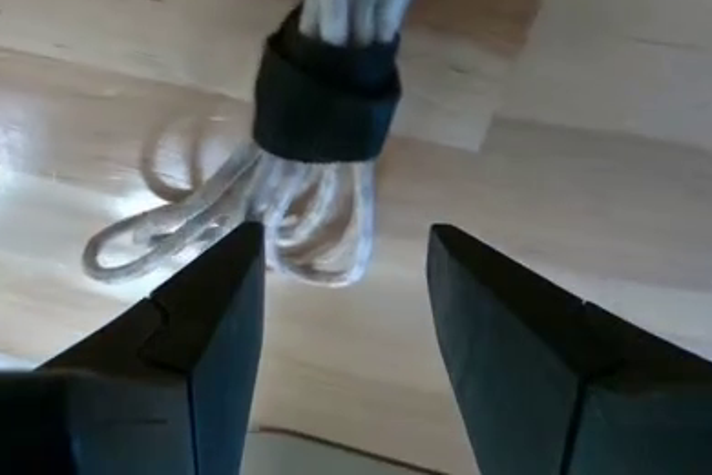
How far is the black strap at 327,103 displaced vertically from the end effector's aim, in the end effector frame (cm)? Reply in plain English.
Target offset 3.1 cm up.
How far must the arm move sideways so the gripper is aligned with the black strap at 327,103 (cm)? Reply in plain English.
Best guess: 0.7 cm left.
